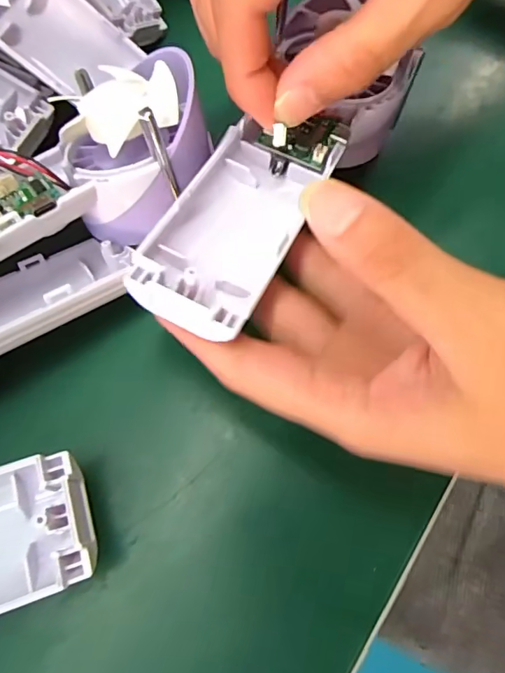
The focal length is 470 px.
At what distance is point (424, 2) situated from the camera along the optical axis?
0.143 meters

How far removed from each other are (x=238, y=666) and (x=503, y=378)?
0.868 feet

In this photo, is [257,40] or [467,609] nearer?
[257,40]

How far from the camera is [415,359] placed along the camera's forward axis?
136 millimetres

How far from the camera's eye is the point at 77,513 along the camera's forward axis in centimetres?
15.6

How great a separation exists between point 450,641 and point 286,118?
31.7 centimetres

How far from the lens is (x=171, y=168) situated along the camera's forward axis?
174mm

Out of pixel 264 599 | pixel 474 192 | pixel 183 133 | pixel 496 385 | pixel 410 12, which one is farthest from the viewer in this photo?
pixel 264 599

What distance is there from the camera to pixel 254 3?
14.3 centimetres

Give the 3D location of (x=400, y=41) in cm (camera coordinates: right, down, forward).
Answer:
(4.7, -9.3, 15.0)

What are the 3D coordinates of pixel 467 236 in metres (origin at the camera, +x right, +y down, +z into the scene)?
(0.102, -0.047, 0.223)

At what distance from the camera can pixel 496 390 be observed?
0.391 feet

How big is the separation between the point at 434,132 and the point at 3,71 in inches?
9.56

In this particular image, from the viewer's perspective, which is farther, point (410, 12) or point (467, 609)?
point (467, 609)

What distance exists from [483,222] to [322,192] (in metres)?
0.123

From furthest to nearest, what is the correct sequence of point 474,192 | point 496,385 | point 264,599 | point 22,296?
point 264,599 → point 474,192 → point 22,296 → point 496,385

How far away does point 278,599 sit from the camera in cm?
33.2

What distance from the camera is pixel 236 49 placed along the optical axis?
15.2 centimetres

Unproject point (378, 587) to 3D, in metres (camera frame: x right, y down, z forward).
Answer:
(0.090, 0.180, 0.339)

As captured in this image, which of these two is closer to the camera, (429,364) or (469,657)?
(429,364)

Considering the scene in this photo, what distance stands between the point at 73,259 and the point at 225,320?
9.3 cm

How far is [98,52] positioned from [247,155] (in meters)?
0.101

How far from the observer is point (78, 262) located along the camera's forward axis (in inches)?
8.09
